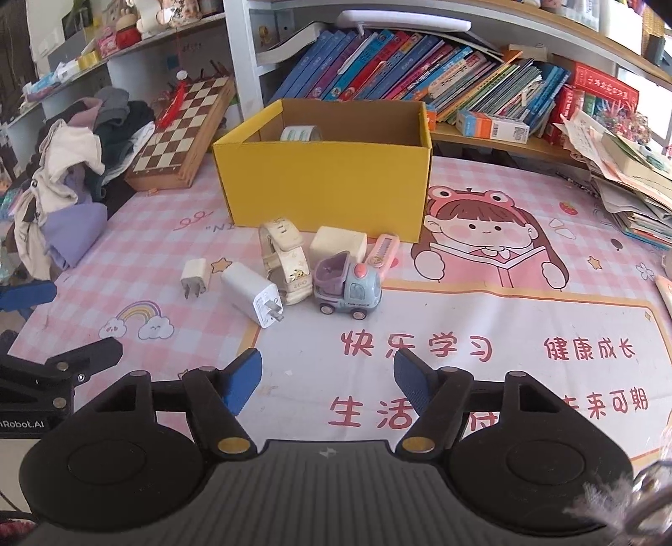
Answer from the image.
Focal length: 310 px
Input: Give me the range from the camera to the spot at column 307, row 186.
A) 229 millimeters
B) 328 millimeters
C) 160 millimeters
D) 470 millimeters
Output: B) 328 millimeters
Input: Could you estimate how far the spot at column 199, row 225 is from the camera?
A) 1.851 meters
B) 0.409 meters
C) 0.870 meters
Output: B) 0.409 meters
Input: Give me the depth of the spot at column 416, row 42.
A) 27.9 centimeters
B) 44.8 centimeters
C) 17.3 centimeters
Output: B) 44.8 centimeters
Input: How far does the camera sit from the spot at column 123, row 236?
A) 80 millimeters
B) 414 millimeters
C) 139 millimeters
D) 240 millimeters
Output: B) 414 millimeters
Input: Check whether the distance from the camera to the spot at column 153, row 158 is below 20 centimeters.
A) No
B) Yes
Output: A) No
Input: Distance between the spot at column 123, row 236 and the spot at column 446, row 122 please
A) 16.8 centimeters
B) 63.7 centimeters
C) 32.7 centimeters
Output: B) 63.7 centimeters
